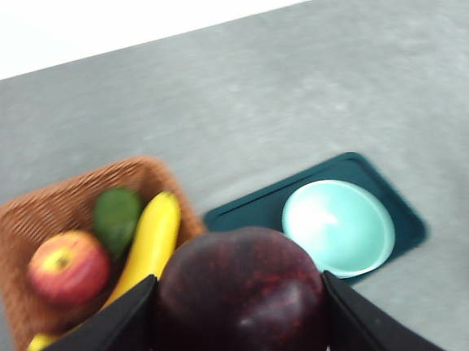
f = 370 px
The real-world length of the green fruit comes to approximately 6.9 centimetres.
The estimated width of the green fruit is 4.7 centimetres.
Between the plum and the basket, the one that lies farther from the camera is the basket.
